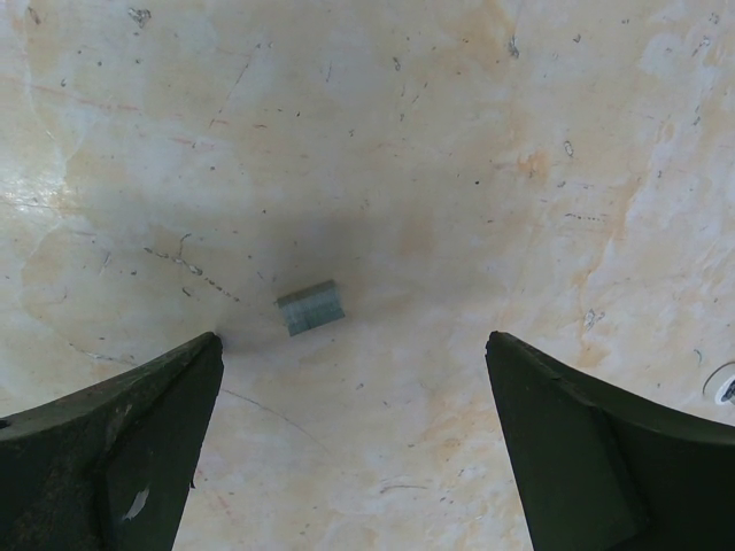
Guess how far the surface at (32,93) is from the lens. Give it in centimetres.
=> Close to 10.4 cm.
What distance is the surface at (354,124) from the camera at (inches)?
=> It's 5.1 in away.
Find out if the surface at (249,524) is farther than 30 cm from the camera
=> no
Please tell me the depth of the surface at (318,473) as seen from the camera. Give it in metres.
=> Approximately 0.199 m.
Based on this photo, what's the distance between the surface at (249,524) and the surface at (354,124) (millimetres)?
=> Straight line: 177 mm.
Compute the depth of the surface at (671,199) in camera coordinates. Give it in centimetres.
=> I'd estimate 18.6 cm.
